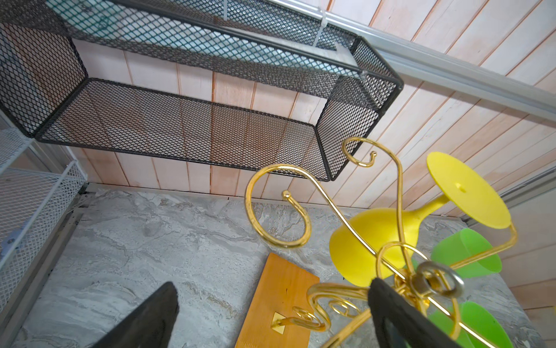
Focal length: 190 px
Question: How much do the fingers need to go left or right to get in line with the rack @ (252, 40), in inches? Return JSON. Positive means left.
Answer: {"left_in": 0.6}

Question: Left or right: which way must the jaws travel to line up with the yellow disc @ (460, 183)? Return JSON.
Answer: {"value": "right"}

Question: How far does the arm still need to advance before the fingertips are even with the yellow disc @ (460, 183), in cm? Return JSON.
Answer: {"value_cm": 7.7}

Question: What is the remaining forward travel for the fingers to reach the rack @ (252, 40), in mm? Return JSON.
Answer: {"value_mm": 101}

